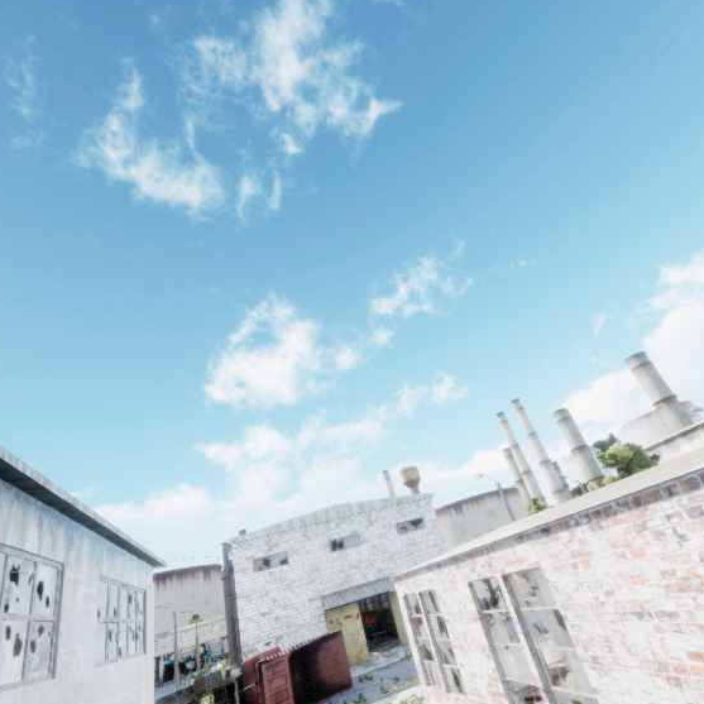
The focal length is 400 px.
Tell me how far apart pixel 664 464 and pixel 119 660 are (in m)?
16.3

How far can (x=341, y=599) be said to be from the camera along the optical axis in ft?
103

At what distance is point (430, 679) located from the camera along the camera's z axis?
1492cm

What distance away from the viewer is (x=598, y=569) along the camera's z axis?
273 inches

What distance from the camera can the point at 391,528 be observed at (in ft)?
119

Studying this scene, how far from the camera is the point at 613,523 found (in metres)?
6.58

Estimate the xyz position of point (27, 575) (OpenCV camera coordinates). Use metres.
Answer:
(-11.57, 8.08, 14.57)

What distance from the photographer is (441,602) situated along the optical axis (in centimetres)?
1298

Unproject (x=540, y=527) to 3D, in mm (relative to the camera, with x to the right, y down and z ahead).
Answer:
(4023, 3770, 8273)

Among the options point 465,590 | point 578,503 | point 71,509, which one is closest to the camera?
point 71,509

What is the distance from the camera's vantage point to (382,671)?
25.9 metres

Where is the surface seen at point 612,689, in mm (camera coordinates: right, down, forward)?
(4694, 6093, 6810)

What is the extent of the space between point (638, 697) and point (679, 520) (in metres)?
3.44

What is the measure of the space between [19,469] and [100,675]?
705 cm

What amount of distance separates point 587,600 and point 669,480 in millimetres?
3422

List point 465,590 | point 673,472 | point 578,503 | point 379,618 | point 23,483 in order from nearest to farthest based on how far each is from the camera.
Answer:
point 673,472
point 23,483
point 578,503
point 465,590
point 379,618

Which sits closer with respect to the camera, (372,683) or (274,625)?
(372,683)

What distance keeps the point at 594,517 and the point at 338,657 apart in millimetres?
24525

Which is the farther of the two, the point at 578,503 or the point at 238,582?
the point at 238,582

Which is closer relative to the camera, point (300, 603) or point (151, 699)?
point (151, 699)

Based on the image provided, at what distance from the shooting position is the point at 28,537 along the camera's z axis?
7614 mm

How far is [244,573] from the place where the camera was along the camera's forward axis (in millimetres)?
32260

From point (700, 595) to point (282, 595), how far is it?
32.8 m
